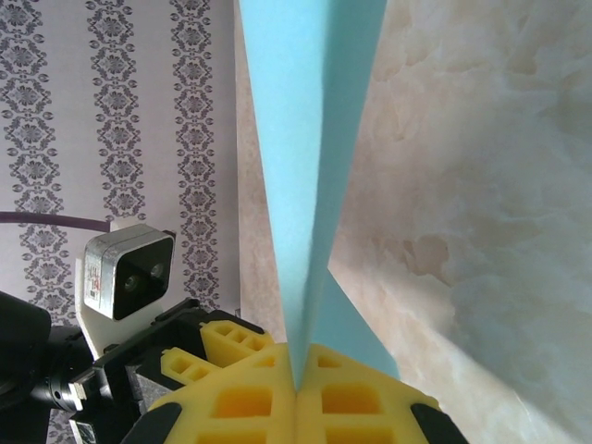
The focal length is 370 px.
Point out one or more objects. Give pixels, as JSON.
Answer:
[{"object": "paper", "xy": [301, 139]}]

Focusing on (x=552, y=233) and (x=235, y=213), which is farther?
(x=235, y=213)

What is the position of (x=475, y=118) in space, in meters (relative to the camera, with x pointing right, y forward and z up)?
(0.089, 0.178, 0.053)

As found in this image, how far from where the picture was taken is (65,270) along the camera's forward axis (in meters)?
0.65

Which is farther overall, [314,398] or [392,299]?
[392,299]

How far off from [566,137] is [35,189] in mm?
729

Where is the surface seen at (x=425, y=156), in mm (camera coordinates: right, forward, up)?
(76, 214, 41)

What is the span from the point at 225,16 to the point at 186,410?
2.454ft

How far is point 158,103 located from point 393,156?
0.55 m

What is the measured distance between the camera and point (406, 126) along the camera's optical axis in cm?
22.8

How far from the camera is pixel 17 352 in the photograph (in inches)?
8.34

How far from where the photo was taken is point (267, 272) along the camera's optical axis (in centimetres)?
54.1

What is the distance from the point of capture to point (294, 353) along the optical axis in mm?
70

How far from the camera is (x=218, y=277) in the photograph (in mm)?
760

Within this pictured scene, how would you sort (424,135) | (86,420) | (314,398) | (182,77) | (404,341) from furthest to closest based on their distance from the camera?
(182,77), (404,341), (424,135), (86,420), (314,398)

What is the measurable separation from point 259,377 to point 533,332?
0.14 metres

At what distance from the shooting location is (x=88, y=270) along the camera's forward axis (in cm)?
19.4

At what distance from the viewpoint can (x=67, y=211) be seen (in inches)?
25.20
